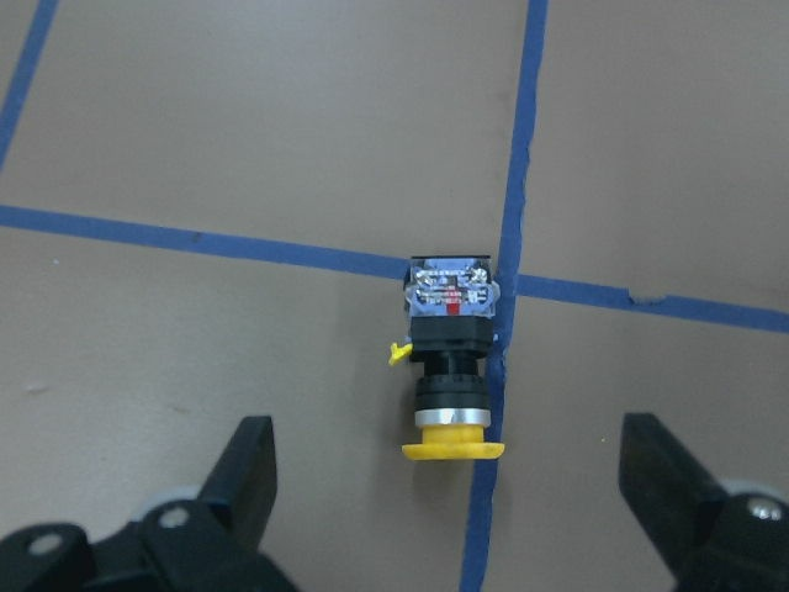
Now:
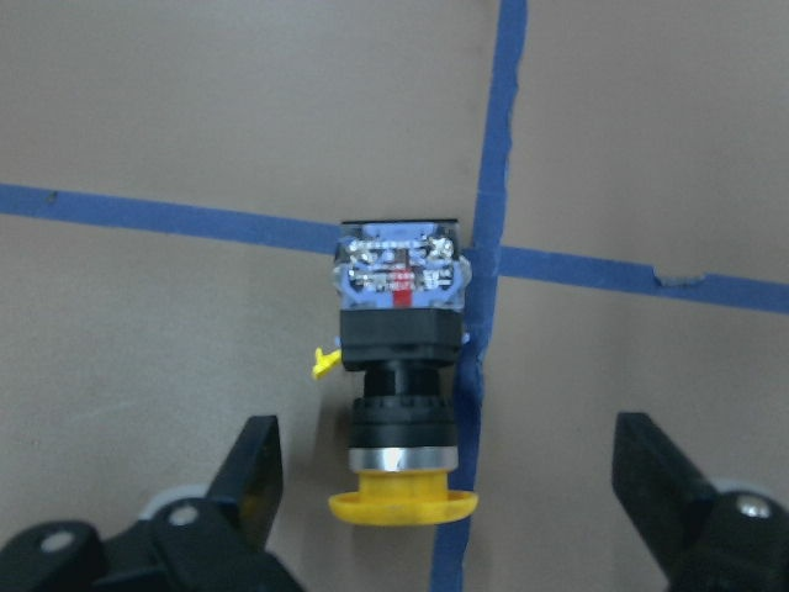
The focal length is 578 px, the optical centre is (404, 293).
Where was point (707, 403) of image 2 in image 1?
[667, 388]
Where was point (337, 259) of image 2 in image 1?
[408, 282]
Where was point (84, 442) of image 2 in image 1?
[222, 410]
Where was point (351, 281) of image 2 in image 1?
[418, 297]
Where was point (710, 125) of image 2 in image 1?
[669, 188]
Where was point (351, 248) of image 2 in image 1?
[418, 275]
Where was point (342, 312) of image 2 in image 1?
[412, 318]
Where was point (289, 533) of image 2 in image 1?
[368, 476]
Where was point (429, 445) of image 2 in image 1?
[472, 407]
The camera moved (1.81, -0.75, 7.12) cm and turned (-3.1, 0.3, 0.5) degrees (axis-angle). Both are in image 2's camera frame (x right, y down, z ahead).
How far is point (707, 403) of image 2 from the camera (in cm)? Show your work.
Same point in image 1: (667, 388)
Lens distortion: small
Without the rotation = (667, 388) rotated by (3.1, -0.3, -0.5) degrees = (662, 354)
Parallax in y = 354 − 403 = -49 px
Pixels from centre = 354 − 293 = 61 px
Depth = (focal length × move down − pixels from centre × move ahead) ÷ parallax = (578 × (-0.75) − 61 × 7.12) ÷ (-49) = (-433.5 − 434.32) ÷ (-49) = -867.82 ÷ (-49) = 17.7 cm
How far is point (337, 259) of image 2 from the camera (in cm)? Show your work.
Same point in image 1: (408, 282)
Lens distortion: small
Without the rotation = (408, 282) rotated by (3.1, -0.3, -0.5) degrees = (405, 251)
Parallax in x = 405 − 337 = 68 px
Pixels from centre = 405 − 404 = 1 px
Depth = (focal length × move right − pixels from centre × move ahead) ÷ parallax = (578 × 1.81 − 1 × 7.12) ÷ 68 = (1046.18 − 7.12) ÷ 68 = 1039.06 ÷ 68 = 15.3 cm
